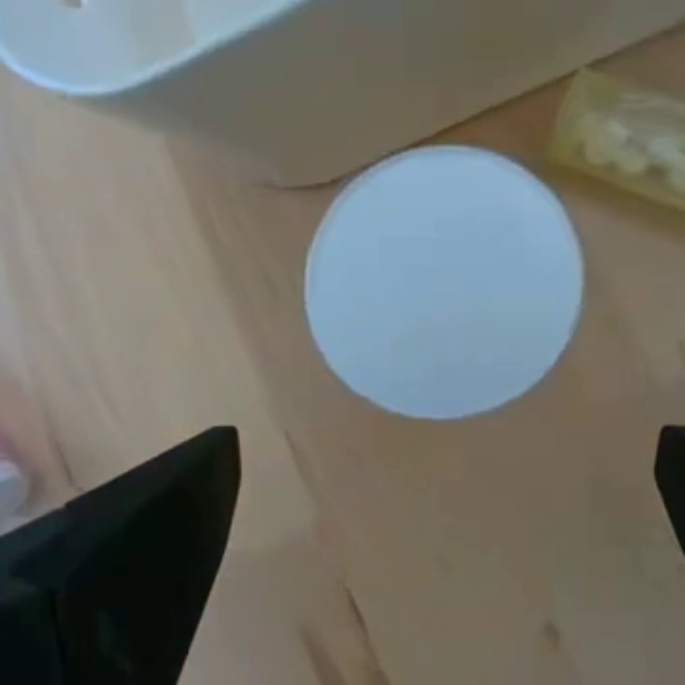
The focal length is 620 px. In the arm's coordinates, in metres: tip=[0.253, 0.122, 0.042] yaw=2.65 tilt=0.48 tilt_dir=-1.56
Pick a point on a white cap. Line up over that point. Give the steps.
White cap: at (444, 278)
Going straight down, the gripper lands at: (490, 425)
Offset right in the picture: about 0.000 m
Offset up in the picture: about 0.028 m
Picture right, in the arm's axes = (cos(yaw), sin(yaw)) = (cos(2.65), sin(2.65)) = (-0.882, 0.472)
Picture up, in the arm's axes = (-sin(yaw), cos(yaw)) = (-0.472, -0.882)
Move = offset right * picture right + offset up * picture up = 0.000 * (-0.882, 0.472) + 0.028 * (-0.472, -0.882) = (-0.013, -0.025) m
New position = tip + move = (0.253, 0.122) + (-0.013, -0.025) = (0.240, 0.097) m
Distance to move = sqrt((-0.013)^2 + (-0.025)^2) = 0.028 m
Already lined up (within 0.02 m)? 0.028 >= 0.02, so no
